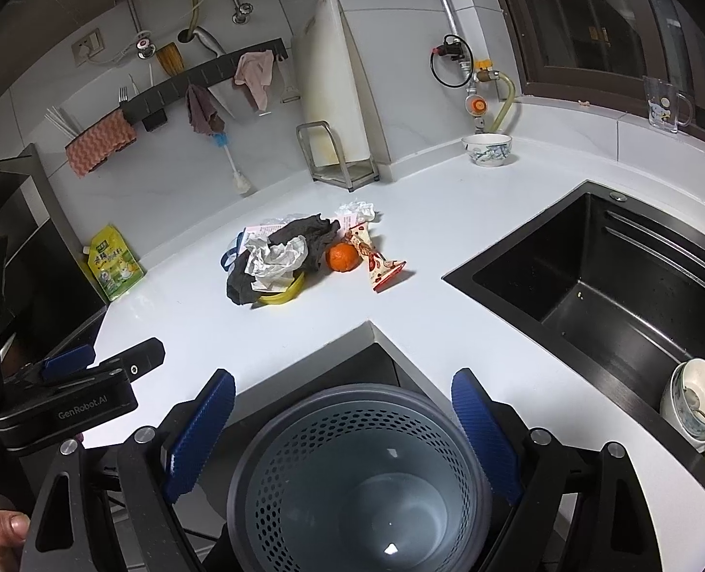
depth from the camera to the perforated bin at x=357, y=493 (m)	0.42
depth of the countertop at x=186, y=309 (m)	0.44
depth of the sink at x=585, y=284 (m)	0.48
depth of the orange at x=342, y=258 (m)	0.38
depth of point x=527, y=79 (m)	0.56
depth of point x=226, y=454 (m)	0.31
